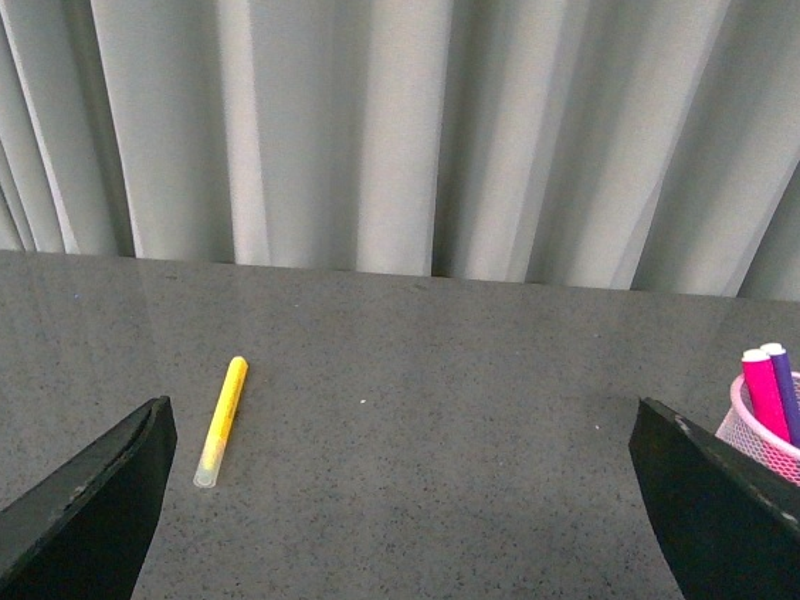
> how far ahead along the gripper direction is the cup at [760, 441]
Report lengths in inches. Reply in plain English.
Ignoring sideways offset, the cup at [760, 441] is ahead of the fingertips along the tool axis by 6.9 inches.
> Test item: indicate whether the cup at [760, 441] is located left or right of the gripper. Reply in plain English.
The side of the gripper that the cup at [760, 441] is on is the right.
